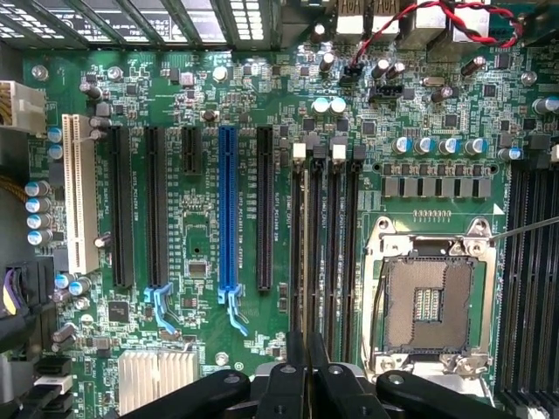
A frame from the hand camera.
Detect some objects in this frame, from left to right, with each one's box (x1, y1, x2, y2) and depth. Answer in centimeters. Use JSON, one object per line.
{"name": "white plastic connector", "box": [0, 80, 46, 137], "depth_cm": 17.3}
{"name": "cylindrical capacitor", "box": [24, 181, 50, 197], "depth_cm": 19.0}
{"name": "cylindrical capacitor", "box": [25, 198, 51, 214], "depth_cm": 18.9}
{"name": "cylindrical capacitor", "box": [26, 214, 52, 230], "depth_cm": 19.1}
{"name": "cylindrical capacitor", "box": [27, 230, 52, 246], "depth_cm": 19.1}
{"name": "cylindrical capacitor", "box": [52, 323, 76, 343], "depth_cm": 20.1}
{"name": "cylindrical capacitor", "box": [68, 277, 91, 297], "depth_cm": 19.5}
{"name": "cylindrical capacitor", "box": [79, 82, 102, 100], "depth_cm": 18.4}
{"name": "black expansion slot", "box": [107, 127, 135, 288], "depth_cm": 18.7}
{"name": "black expansion slot", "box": [144, 127, 169, 288], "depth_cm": 19.4}
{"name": "blue expansion slot", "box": [217, 127, 248, 336], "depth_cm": 19.0}
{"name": "black expansion slot", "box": [256, 127, 274, 292], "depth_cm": 18.7}
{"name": "cylindrical capacitor", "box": [319, 52, 335, 72], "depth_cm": 17.9}
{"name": "black expansion slot", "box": [342, 145, 366, 362], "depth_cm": 18.3}
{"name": "cylindrical capacitor", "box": [385, 62, 405, 79], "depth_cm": 17.9}
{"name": "cylindrical capacitor", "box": [413, 137, 431, 155], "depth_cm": 18.7}
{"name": "cylindrical capacitor", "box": [431, 86, 452, 103], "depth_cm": 18.1}
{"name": "cylindrical capacitor", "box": [438, 138, 458, 155], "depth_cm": 18.7}
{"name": "cylindrical capacitor", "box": [460, 56, 487, 77], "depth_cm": 17.8}
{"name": "cylindrical capacitor", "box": [532, 96, 559, 115], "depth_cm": 18.5}

